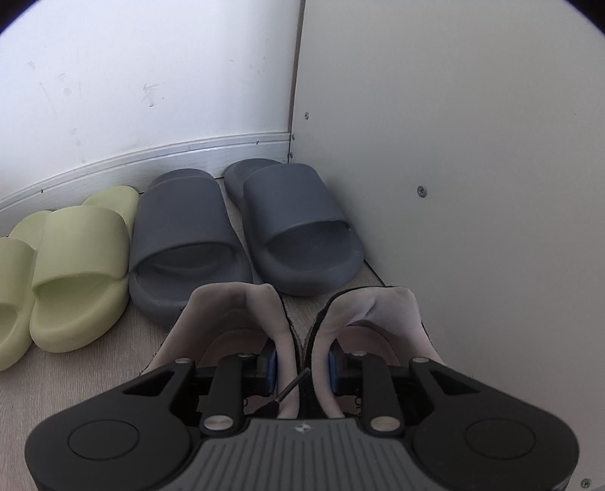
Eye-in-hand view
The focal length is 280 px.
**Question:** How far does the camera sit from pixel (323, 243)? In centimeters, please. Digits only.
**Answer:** 29.3

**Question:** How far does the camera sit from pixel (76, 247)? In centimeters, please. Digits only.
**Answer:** 19.7

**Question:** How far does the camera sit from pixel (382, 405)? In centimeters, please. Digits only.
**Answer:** 6.1

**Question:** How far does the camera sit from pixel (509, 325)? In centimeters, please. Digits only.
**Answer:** 18.0

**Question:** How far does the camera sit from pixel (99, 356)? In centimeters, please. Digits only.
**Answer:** 21.1

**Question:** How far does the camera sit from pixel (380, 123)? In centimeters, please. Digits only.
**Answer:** 26.5

